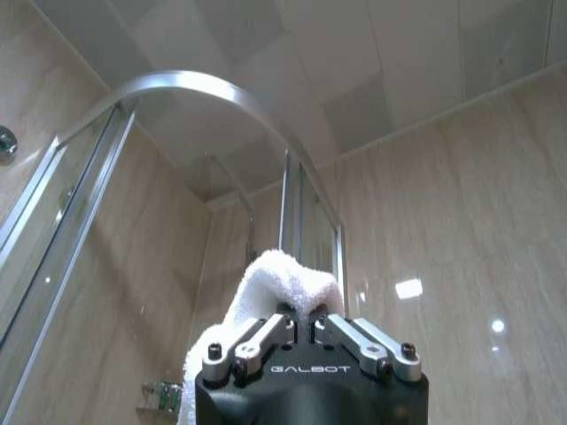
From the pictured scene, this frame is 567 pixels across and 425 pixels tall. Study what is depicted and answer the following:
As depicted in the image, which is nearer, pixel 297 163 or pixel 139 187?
pixel 297 163

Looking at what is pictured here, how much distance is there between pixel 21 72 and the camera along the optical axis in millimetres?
1061

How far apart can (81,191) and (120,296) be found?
55.5 centimetres

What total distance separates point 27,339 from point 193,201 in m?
1.14

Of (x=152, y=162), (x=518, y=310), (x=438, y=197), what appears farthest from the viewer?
(x=152, y=162)

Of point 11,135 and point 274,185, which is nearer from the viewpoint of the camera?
point 11,135

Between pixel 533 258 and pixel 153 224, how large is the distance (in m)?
1.55

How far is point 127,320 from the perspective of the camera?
1217mm

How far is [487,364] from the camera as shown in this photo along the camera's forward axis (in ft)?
2.77

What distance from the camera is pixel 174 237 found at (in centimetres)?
153.3

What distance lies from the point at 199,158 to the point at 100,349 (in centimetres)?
68.2

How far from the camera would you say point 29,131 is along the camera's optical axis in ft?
3.43

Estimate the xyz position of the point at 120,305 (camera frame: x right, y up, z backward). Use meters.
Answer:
(-0.706, -0.281, -1.205)

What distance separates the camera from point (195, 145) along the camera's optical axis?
1506mm

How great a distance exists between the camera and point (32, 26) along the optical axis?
3.667 feet

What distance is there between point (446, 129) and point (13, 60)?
1714 mm

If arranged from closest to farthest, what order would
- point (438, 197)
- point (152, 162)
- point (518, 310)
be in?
point (518, 310), point (438, 197), point (152, 162)

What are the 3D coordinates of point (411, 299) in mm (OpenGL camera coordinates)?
(448, -225, -1030)

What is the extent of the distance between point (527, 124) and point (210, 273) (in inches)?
60.47

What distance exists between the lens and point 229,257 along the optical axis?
5.240 feet

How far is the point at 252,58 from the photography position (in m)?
1.20

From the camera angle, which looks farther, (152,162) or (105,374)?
(152,162)

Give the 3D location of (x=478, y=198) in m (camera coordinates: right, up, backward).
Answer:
(0.715, 0.049, -1.064)
